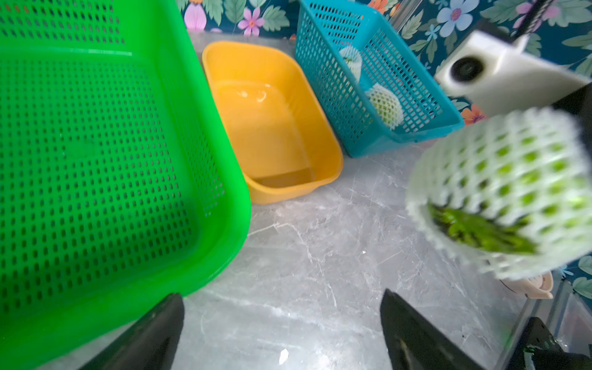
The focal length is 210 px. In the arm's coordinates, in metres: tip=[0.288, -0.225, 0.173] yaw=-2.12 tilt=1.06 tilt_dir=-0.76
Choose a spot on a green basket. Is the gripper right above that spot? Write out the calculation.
Green basket: at (126, 204)
Going straight down, the gripper lands at: (232, 314)
Offset right in the image ≈ -0.131 m
Offset up in the image ≈ 0.097 m
Image right, in the arm's axes = (cos(yaw), sin(yaw)) = (cos(-2.12), sin(-2.12)) = (-0.522, -0.853)
Image up, in the arm's axes = (-sin(yaw), cos(yaw)) = (0.853, -0.522)
Move = offset right * image right + offset up * image up = -0.131 * (-0.522, -0.853) + 0.097 * (0.853, -0.522) = (0.151, 0.061) m
Target = tip + move = (0.288, -0.225) + (0.151, 0.061) = (0.439, -0.164) m
Distance to move = sqrt(0.151^2 + 0.061^2) = 0.163 m
Lined up (within 0.02 m)? 0.163 >= 0.02, so no
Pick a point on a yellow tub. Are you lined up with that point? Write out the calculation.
Yellow tub: at (284, 143)
Going straight down, the gripper lands at: (232, 314)
Offset right in the image ≈ 0.054 m
Offset up in the image ≈ 0.238 m
Image right, in the arm's axes = (cos(yaw), sin(yaw)) = (cos(-2.12), sin(-2.12)) = (-0.522, -0.853)
Image up, in the arm's axes = (-sin(yaw), cos(yaw)) = (0.853, -0.522)
Move = offset right * image right + offset up * image up = 0.054 * (-0.522, -0.853) + 0.238 * (0.853, -0.522) = (0.175, -0.170) m
Target = tip + move = (0.288, -0.225) + (0.175, -0.170) = (0.463, -0.395) m
Distance to move = sqrt(0.175^2 + (-0.170)^2) = 0.244 m
Lined up (within 0.02 m)? 0.244 >= 0.02, so no
